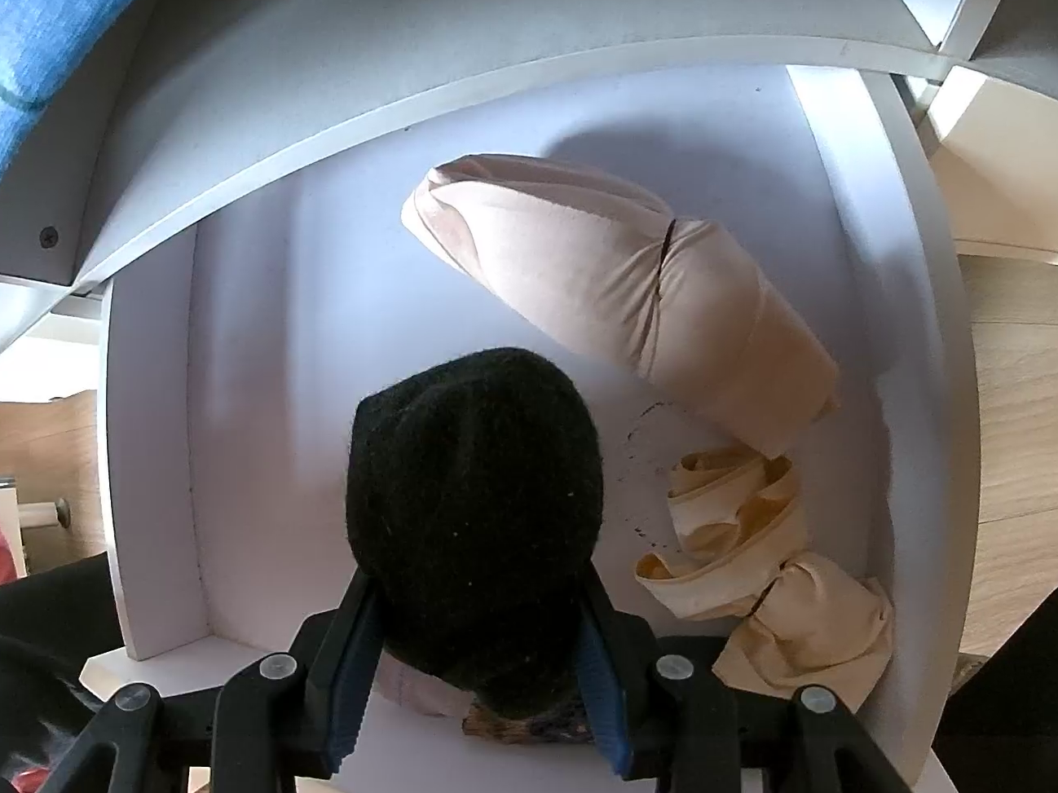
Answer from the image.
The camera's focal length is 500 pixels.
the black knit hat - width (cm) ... 5.4
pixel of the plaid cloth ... Not visible.
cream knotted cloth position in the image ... column 754, row 562
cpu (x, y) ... Can't see any cpu.
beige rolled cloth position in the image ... column 632, row 300
